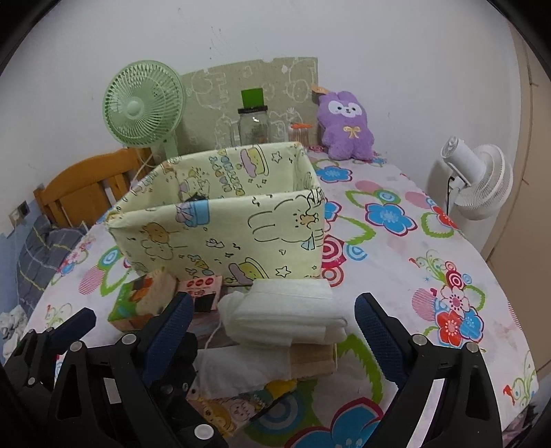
Is the surface at (371, 314) more distant from the camera than 20 cm? Yes or no?
Answer: no
The surface at (425, 321) from the surface at (323, 185), distance?
Answer: 28.5 cm
Between the surface at (407, 256) and the surface at (371, 314), how far is it?
Answer: 16.2 cm
the depth at the surface at (407, 256)?
Answer: 21.2 cm
How far does the surface at (426, 281) lie from the point of view of this shot?
Answer: 18.1 cm
Compute the depth difference, the surface at (323, 185) minus the surface at (425, 321).
Answer: 22.3 cm
